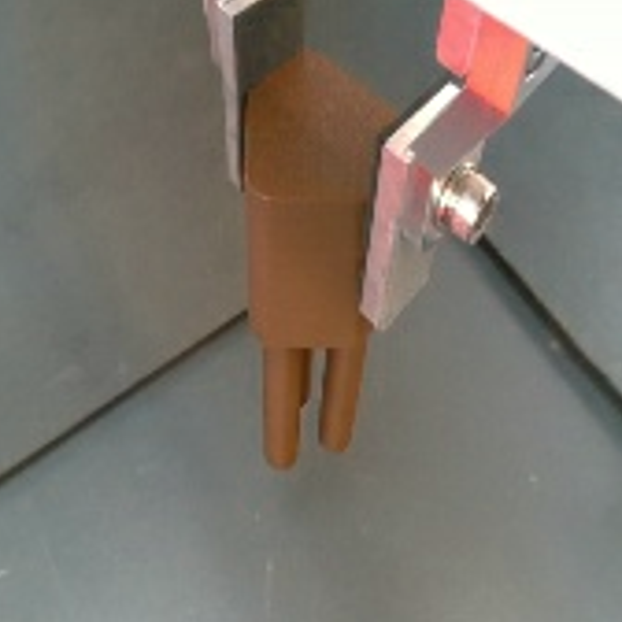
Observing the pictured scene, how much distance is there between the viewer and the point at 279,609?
0.238 metres

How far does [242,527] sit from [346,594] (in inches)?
1.95

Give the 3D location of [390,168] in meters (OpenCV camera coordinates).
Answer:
(0.015, -0.021, 0.114)

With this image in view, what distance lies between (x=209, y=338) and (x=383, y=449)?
0.315ft

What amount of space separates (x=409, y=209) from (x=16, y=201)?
191 millimetres

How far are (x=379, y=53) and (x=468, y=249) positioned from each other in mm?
95

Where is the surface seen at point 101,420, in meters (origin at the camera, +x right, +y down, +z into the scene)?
(-0.099, 0.039, 0.270)

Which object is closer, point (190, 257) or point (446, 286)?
point (190, 257)

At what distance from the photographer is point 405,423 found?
28.0 cm

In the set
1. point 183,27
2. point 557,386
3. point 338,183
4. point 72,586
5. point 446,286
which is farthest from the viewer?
point 446,286

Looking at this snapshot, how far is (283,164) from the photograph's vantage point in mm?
136

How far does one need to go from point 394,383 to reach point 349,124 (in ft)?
0.532

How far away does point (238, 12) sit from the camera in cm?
13.5

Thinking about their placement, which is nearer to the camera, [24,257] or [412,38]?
[24,257]

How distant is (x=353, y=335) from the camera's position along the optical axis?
0.153m

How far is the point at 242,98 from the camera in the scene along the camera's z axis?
0.475 feet

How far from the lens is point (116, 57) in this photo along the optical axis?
254 mm

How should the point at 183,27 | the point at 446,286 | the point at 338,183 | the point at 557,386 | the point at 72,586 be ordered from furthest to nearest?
1. the point at 446,286
2. the point at 557,386
3. the point at 183,27
4. the point at 72,586
5. the point at 338,183

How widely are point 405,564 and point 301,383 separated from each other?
96 mm

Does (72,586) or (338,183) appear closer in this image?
(338,183)

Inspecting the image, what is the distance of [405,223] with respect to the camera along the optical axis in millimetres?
118

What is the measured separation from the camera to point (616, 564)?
256 mm

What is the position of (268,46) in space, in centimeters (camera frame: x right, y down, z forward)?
(-1.1, -4.9, 14.5)
